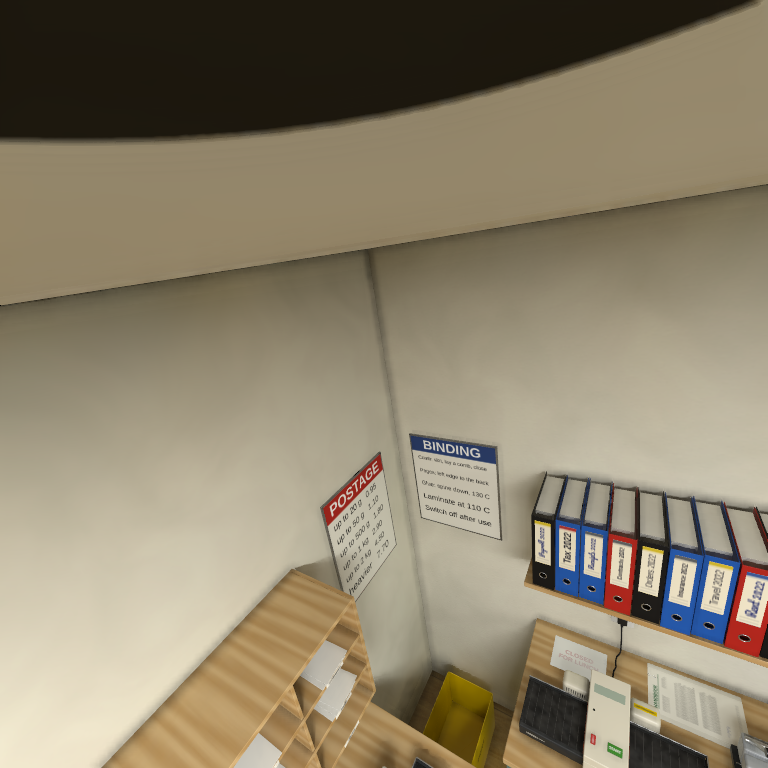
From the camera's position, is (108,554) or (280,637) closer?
(108,554)

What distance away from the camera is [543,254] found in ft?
4.184

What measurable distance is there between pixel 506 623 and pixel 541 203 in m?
2.388

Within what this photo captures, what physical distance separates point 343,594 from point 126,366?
3.038 ft

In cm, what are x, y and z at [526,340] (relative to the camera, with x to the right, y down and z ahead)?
(53.3, -16.3, 140.9)

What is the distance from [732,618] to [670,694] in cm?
70.6

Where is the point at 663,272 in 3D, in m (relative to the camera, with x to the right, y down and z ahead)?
(0.835, -0.333, 1.126)

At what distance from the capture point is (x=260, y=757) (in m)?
0.973

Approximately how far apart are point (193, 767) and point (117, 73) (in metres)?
1.249

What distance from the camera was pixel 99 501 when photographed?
0.839 m

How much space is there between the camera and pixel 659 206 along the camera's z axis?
1.076 m

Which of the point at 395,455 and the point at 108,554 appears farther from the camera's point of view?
the point at 395,455

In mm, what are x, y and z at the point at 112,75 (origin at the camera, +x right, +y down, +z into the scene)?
(-143, -162, 198)

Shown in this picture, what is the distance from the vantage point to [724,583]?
3.510 ft

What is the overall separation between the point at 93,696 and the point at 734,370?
73.92 inches

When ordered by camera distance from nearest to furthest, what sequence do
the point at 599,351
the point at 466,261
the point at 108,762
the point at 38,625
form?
1. the point at 38,625
2. the point at 108,762
3. the point at 599,351
4. the point at 466,261

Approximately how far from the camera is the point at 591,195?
113 mm

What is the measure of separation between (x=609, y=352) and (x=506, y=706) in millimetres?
2263

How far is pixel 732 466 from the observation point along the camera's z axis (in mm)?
1213

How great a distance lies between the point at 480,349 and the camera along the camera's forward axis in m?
1.518

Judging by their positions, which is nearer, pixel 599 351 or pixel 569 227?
pixel 569 227

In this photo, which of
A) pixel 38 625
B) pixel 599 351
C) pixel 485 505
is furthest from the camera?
pixel 485 505

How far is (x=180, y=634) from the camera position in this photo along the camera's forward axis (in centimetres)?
101.7
